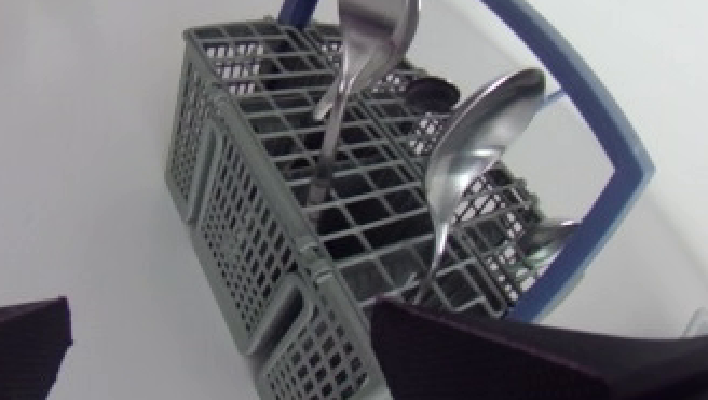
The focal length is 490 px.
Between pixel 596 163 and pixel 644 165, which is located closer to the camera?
pixel 644 165

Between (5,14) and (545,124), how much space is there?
68.4cm

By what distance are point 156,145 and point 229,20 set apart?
23.5 centimetres

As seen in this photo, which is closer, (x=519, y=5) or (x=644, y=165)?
(x=644, y=165)

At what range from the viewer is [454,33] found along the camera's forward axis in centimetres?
74.7

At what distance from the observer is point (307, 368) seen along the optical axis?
0.21 m

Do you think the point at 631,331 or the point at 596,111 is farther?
the point at 631,331

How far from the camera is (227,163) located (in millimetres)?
241

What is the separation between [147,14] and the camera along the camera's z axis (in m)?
0.47

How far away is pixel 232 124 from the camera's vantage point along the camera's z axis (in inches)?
9.19

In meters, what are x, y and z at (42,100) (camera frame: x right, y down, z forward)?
(-0.247, -0.081, 0.331)

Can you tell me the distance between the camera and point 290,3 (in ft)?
0.95

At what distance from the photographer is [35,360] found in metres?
0.07

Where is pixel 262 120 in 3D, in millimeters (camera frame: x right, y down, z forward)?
(-46, -41, 244)

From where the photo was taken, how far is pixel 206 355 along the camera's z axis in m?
0.26

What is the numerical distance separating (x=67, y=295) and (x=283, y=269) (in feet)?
0.45

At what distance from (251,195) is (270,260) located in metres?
0.03

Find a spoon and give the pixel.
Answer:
[486, 135]
